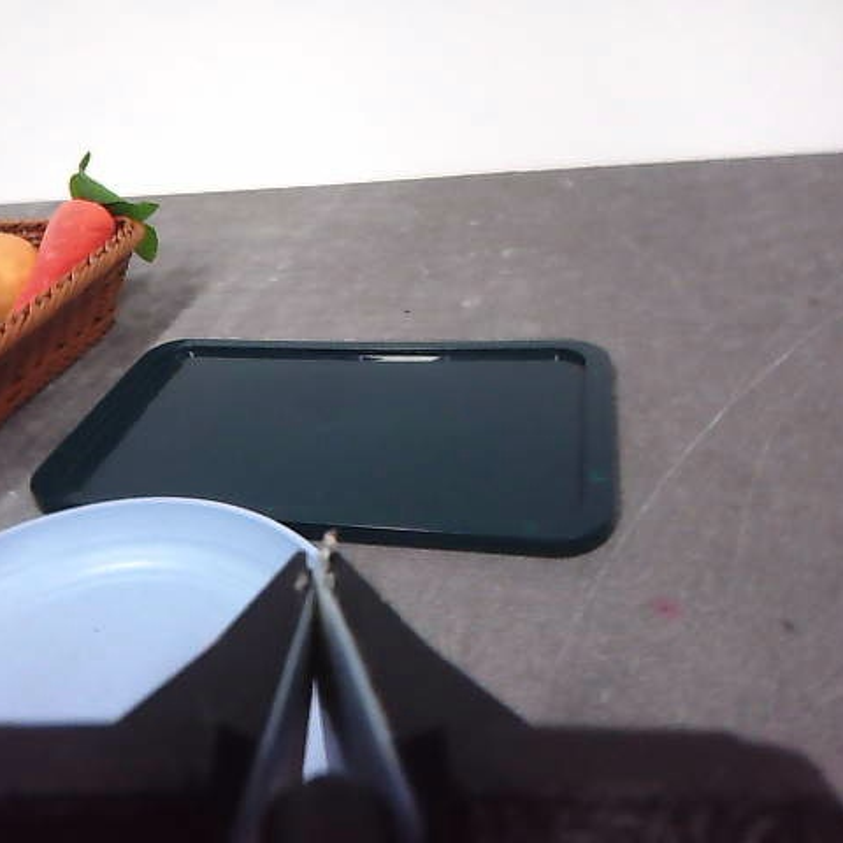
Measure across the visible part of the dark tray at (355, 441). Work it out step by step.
Real span ~ 26.9 cm
Edge pixels: (58, 447), (617, 449)
Span in the image = sqrt((617 - 58)**2 + (449 - 447)**2) = 559 px
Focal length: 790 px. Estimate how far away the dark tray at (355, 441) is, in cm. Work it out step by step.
Depth = focal length * real span / span in the image = 790 * 26.9 / 559 = 38.0 cm
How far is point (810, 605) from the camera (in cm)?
26.5
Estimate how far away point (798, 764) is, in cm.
5.7
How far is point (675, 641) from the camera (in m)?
0.260
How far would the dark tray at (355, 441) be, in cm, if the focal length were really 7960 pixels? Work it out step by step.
Depth = focal length * real span / span in the image = 7960 * 26.9 / 559 = 383.0 cm
